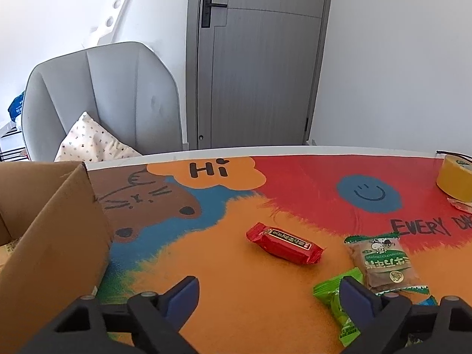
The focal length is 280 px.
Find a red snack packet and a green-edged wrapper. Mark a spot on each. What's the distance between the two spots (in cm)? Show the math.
Red snack packet: at (285, 244), depth ≈ 23.4 cm
Green-edged wrapper: at (386, 263), depth ≈ 22.3 cm
Gap in the image plane ≈ 8.8 cm
Depth gap = 23.4 − 22.3 = 1.1 cm
Straight-line distance = √(gap in the image plane² + depth gap²) = √(8.8² + 1.1²) = 8.9 cm
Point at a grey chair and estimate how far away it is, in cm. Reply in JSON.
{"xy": [101, 102], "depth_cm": 62.2}
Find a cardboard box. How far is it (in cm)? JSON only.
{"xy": [49, 233], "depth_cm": 12.2}
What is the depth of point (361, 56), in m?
1.168
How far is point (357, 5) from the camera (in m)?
1.090
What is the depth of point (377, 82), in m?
1.101
